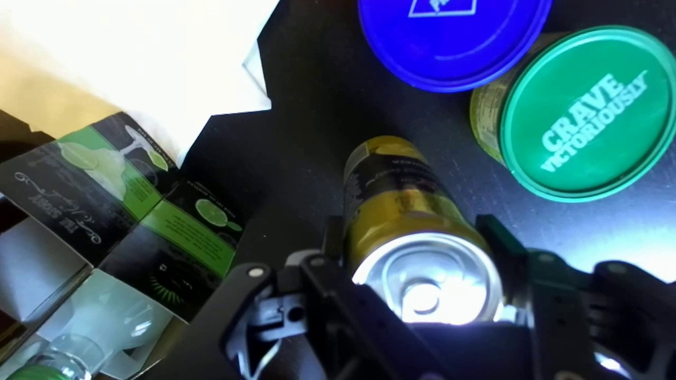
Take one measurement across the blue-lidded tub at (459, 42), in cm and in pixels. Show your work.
Real size ≈ 7.4 cm
Edges: (370, 46), (530, 46)
Size in pixels = 530 - 370 = 160 px
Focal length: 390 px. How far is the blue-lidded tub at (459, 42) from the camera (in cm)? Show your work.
Distance = focal length · real size / size in pixels = 390 · 7.4 / 160 = 18.0 cm
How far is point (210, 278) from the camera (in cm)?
21.7
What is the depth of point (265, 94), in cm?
25.2
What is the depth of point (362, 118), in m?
0.259
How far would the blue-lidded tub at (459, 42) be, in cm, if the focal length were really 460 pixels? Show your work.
Distance = focal length · real size / size in pixels = 460 · 7.4 / 160 = 21.3 cm
